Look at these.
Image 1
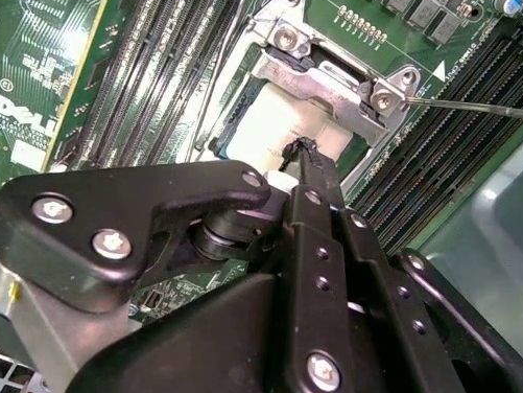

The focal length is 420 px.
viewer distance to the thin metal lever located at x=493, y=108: 0.124 m.
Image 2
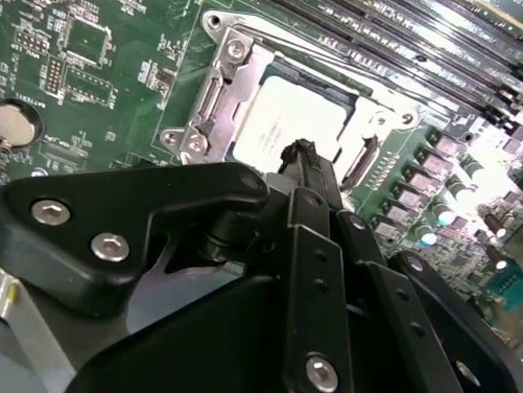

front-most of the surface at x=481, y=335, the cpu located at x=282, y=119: The surface at x=481, y=335.
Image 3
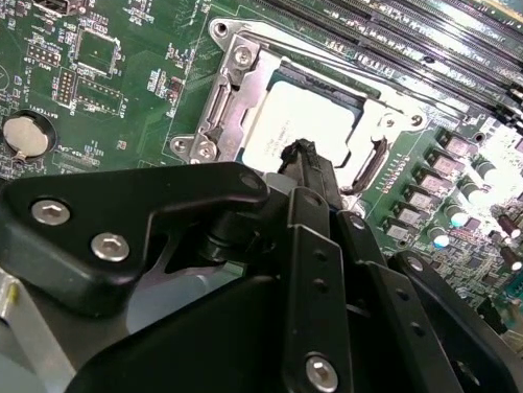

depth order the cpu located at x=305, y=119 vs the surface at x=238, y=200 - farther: The cpu located at x=305, y=119.
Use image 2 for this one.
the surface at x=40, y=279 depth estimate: 0.072 m.
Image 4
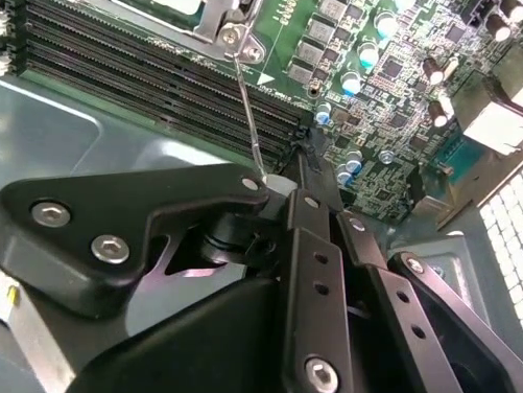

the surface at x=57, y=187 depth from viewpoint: 0.081 m.
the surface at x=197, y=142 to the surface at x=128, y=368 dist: 0.174 m.
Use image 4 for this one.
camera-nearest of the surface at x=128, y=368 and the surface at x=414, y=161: The surface at x=128, y=368.
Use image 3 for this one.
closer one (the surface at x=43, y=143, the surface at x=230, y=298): The surface at x=230, y=298.
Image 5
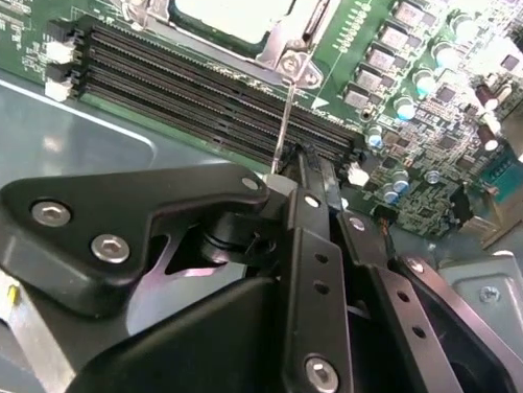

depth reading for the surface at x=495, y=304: 0.169 m.
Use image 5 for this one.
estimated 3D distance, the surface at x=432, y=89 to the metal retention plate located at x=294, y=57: 0.063 m.
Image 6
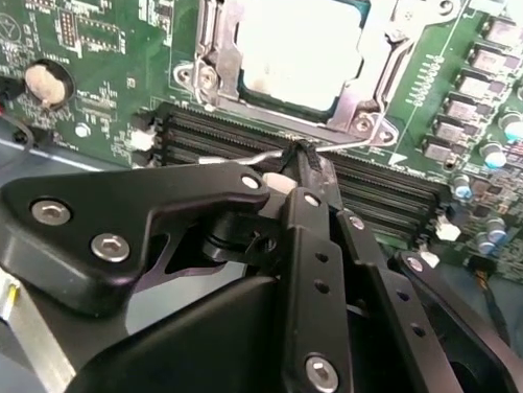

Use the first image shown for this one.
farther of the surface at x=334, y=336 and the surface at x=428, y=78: The surface at x=428, y=78.
